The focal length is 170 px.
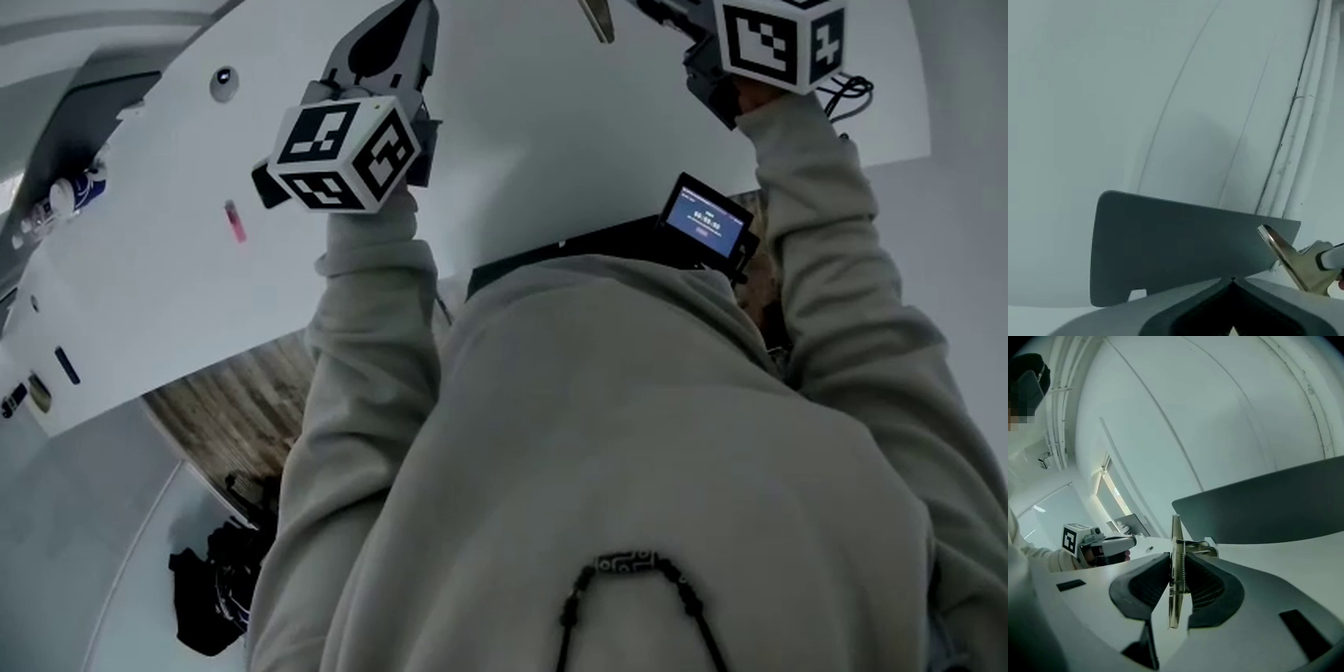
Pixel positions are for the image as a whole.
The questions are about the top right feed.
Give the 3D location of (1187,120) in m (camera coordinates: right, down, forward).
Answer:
(0.027, -0.128, 0.450)

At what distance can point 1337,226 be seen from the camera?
1.737 ft

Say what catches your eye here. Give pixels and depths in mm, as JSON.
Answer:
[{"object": "dark upright panel", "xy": [1198, 246], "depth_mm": 376}]

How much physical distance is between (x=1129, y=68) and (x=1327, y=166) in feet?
3.133

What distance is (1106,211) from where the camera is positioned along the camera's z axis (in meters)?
0.276

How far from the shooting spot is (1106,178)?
1.260 feet

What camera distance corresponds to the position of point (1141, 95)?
391 millimetres

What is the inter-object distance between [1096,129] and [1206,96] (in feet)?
0.959

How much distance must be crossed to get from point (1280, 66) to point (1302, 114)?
0.755ft

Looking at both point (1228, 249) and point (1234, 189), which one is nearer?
point (1228, 249)

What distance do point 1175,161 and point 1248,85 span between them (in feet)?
1.196

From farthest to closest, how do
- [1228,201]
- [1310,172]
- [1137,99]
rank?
[1310,172]
[1228,201]
[1137,99]

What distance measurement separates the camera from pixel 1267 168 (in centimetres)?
64.5

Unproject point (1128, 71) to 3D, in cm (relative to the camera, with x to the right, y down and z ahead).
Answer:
(-11.3, -21.2, 36.8)

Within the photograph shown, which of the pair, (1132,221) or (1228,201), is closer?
(1132,221)

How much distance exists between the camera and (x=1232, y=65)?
0.482m

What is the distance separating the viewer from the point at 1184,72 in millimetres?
423

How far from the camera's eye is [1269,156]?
638 mm
